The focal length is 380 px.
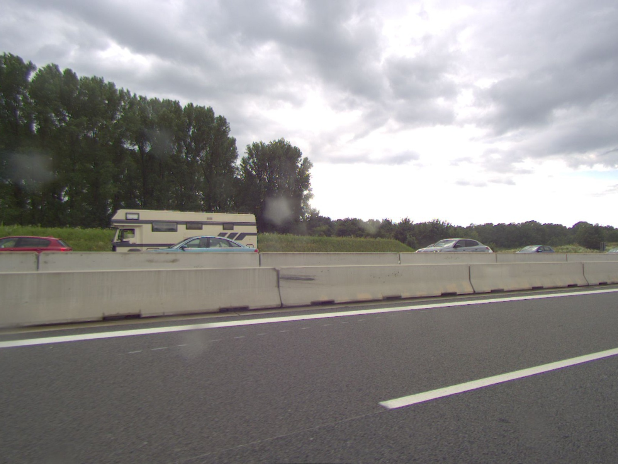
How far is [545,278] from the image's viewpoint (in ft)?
41.5

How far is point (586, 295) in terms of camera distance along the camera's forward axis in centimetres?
1038

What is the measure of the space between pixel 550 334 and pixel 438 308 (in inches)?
103

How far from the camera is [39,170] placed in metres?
79.9

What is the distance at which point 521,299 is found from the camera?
9.58 meters

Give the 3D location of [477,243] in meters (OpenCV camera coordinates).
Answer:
(9.44, 0.64, 21.13)

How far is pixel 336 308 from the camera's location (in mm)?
8556

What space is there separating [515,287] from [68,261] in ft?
42.4

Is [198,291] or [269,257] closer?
[198,291]

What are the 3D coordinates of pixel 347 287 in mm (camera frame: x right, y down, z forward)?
(916, 1261, 8987)

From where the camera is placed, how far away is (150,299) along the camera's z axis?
6.95m

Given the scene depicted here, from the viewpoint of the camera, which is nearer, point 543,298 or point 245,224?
point 543,298

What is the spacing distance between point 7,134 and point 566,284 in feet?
325

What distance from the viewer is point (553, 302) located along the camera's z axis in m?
9.04

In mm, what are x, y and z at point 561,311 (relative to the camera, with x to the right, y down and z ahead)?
(5319, 1608, 7943)

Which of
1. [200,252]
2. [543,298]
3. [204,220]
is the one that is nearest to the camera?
[543,298]

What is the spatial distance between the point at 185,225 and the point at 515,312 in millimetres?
20694

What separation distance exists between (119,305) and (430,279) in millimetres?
7526

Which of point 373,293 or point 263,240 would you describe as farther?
point 263,240

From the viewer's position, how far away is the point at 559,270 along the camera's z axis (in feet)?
43.4

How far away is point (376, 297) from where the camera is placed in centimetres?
925

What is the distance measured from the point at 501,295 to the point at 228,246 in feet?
31.1

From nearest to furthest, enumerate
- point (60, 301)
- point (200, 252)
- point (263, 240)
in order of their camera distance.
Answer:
point (60, 301), point (200, 252), point (263, 240)
